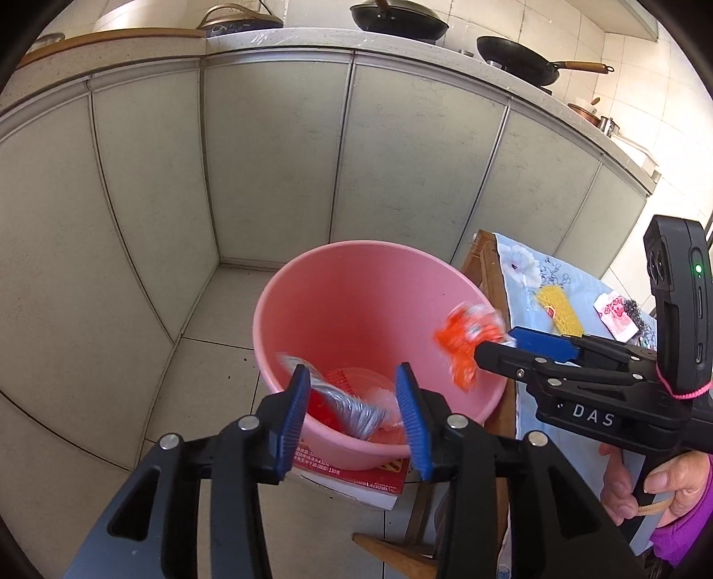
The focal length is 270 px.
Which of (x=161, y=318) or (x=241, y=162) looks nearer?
(x=161, y=318)

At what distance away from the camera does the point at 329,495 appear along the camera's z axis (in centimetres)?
49.4

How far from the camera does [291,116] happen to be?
0.544 meters

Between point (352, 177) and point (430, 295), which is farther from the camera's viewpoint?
point (352, 177)

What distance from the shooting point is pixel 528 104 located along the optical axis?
457 millimetres

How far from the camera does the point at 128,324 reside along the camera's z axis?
0.415 metres

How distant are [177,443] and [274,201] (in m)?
0.754

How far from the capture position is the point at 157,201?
452mm

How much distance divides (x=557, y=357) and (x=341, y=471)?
1.031 ft

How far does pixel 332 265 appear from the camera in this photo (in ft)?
0.959

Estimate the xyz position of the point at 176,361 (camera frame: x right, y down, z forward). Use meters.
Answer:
(-0.496, 0.163, 0.633)

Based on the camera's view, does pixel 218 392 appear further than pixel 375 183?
No

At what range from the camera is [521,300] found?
290 mm

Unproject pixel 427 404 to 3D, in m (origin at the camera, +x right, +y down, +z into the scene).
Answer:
(0.026, 0.036, 0.091)

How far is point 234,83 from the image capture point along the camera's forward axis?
1.508 feet

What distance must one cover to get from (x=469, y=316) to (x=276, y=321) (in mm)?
159

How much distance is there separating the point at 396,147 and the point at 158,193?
572mm

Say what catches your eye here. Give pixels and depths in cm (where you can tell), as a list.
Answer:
- blurred silver scouring cloth (352, 408)
- pink bucket (312, 285): 28.7 cm
- red-and-white box (357, 483): 32.7 cm
